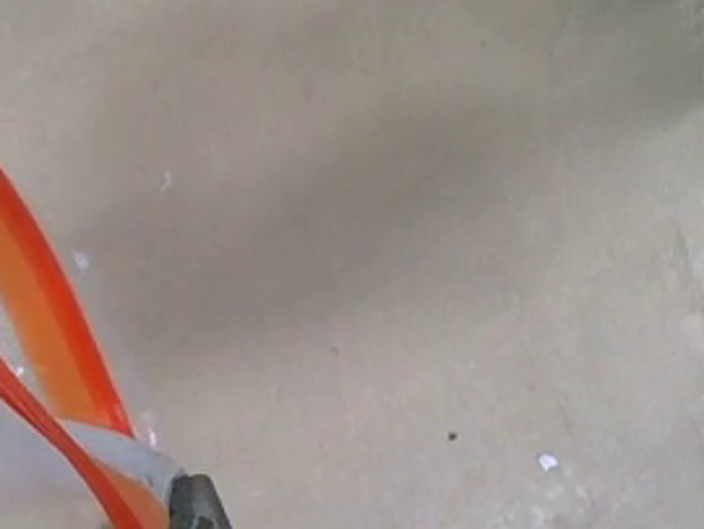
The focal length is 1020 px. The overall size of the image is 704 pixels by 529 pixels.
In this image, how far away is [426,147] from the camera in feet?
1.112

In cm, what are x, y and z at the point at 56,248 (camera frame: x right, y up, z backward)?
(-9.1, 0.5, -30.3)

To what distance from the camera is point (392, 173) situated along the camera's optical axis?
33.5 cm

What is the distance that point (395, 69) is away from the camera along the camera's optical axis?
1.114 ft

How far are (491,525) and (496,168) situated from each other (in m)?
0.116

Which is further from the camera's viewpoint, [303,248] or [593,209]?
[593,209]

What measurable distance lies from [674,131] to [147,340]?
7.60 inches

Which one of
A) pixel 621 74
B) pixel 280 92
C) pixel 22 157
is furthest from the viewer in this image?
pixel 621 74

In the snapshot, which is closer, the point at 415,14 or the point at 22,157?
the point at 22,157

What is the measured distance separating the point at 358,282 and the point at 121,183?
8.1 cm

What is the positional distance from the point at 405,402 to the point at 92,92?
0.455 ft

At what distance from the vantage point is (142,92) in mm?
316

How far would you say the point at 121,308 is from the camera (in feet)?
1.003

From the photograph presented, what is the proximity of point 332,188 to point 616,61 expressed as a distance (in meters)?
0.110

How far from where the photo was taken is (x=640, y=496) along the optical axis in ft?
1.129

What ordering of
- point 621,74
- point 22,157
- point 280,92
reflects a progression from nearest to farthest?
point 22,157 → point 280,92 → point 621,74

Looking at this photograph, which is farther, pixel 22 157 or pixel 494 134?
pixel 494 134

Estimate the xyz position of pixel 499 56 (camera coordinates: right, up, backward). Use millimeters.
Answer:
(48, 69, -350)

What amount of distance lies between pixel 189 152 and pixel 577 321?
0.139 meters

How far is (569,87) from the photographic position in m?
0.355

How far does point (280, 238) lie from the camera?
322 mm

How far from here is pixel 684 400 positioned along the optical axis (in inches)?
13.89

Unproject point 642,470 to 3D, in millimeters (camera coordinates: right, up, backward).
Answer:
(95, -69, -346)
